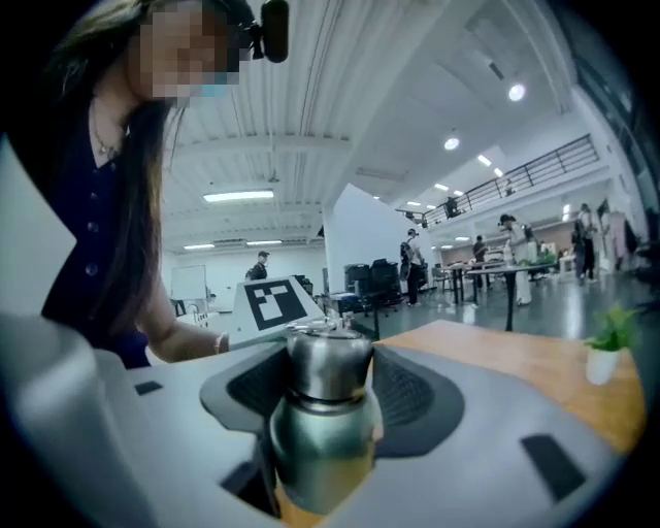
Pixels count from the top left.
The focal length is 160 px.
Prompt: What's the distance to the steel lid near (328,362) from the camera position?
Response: ~3.1in.

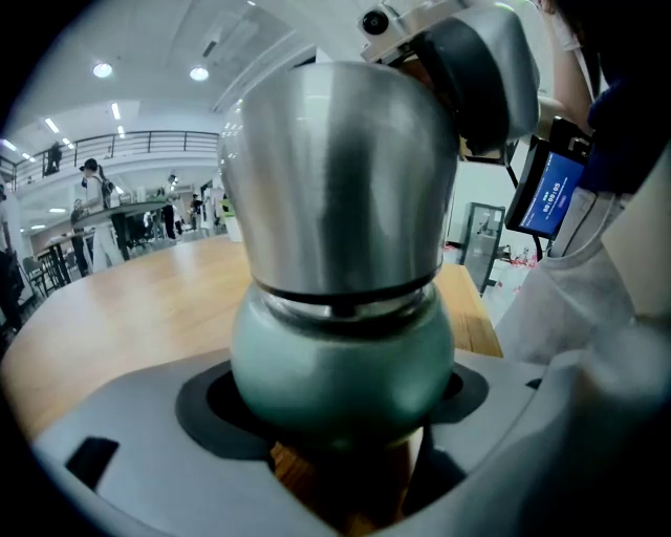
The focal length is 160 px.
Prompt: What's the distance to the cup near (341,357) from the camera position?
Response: ~2.4in.

